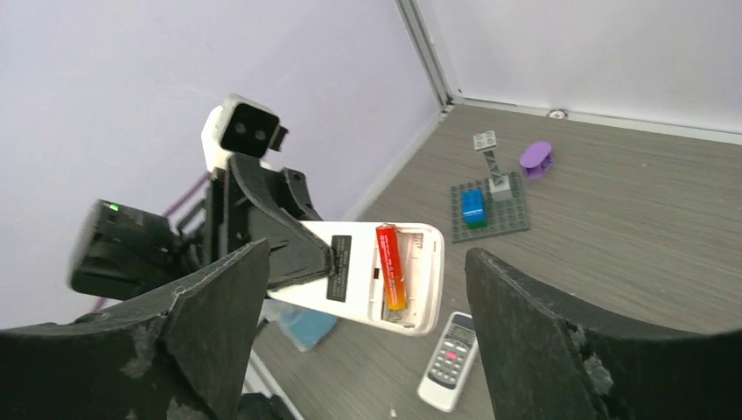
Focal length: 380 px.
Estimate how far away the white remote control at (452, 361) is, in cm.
52.2
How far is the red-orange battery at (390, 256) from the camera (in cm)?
18.6
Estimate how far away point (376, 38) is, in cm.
78.9
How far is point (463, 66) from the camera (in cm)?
85.7
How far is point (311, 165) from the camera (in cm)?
79.0
